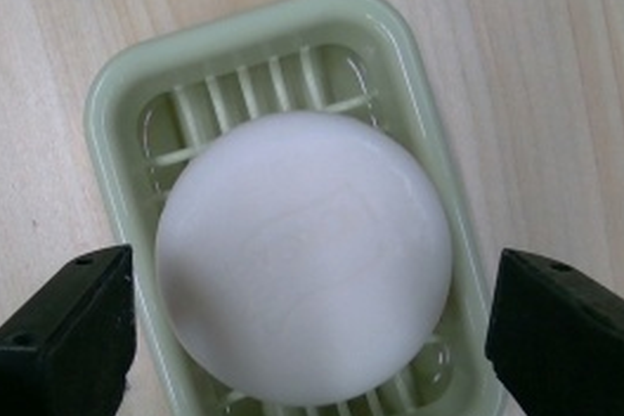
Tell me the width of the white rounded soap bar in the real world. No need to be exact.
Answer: 6 cm
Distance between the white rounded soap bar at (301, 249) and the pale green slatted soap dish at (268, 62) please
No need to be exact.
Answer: 6 cm
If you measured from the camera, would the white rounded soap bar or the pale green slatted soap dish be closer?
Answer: the white rounded soap bar
